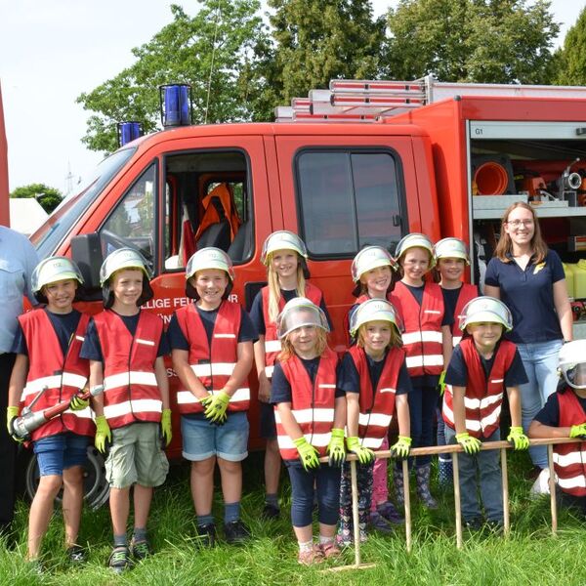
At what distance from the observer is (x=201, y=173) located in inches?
195

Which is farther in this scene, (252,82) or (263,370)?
(252,82)

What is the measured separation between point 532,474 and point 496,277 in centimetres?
140

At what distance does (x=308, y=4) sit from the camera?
928 inches

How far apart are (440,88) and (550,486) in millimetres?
3233

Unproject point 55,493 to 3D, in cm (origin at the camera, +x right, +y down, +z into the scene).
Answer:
(-120, 101, 377)

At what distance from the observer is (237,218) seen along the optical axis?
489cm

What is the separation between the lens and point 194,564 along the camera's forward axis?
3600mm

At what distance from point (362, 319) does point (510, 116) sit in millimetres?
1956

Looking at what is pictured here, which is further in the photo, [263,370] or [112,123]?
[112,123]

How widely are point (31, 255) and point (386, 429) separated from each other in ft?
6.97

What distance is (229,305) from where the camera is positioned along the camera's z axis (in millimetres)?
4074

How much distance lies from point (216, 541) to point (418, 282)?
6.04ft

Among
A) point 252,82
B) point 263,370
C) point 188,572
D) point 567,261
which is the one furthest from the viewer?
point 252,82

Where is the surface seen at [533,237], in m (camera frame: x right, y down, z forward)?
(1.44, -0.33, 4.48)

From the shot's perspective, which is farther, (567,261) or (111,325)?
(567,261)

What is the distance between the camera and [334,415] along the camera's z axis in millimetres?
3781

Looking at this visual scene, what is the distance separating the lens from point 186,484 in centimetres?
474

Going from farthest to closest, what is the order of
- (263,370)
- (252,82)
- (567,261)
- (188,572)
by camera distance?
1. (252,82)
2. (567,261)
3. (263,370)
4. (188,572)

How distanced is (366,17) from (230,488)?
72.6 feet

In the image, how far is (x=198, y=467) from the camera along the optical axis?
4.02 metres

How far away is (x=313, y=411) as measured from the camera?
374cm

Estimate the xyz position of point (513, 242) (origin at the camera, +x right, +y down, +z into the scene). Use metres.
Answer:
(1.33, -0.30, 4.52)
